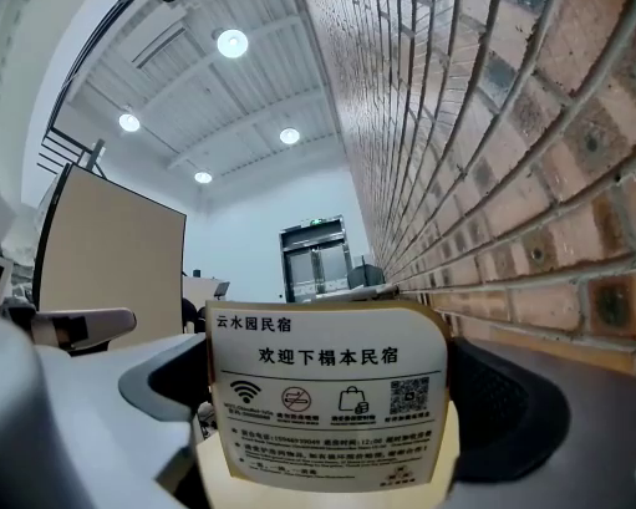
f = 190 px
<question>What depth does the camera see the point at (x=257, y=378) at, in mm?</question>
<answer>76 mm</answer>
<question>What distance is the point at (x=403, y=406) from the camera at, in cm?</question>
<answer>6.3 cm</answer>
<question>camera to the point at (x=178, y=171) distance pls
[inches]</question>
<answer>203.3 in</answer>
